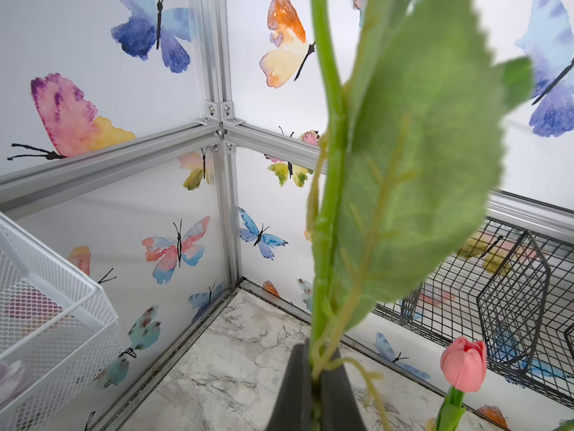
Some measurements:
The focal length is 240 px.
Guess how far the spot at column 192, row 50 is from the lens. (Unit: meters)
0.407 meters
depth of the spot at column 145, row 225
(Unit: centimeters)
45.8 centimeters
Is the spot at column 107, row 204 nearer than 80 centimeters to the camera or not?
yep
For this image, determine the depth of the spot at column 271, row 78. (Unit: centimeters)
39.0 centimeters
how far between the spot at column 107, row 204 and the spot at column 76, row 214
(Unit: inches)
1.5 inches
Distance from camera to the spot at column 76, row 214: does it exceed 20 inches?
nope
